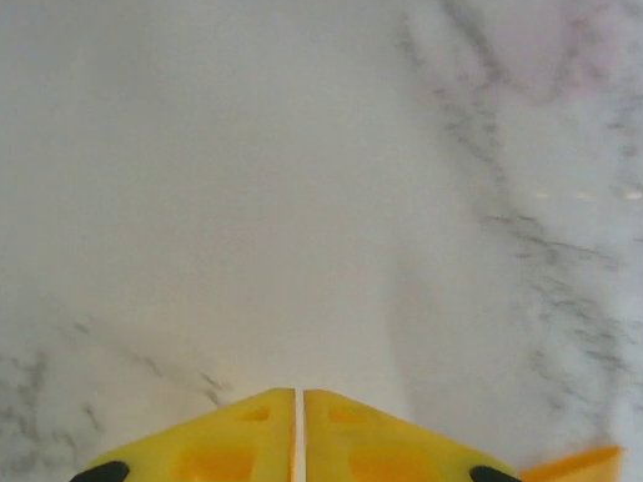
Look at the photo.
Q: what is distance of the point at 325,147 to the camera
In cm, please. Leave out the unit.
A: 10.3
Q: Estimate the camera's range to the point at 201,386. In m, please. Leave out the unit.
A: 0.095
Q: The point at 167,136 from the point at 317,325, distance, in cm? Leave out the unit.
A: 5.0
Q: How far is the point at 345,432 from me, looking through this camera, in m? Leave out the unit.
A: 0.072
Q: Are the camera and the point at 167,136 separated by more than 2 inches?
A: yes
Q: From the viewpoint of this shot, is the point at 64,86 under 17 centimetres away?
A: yes
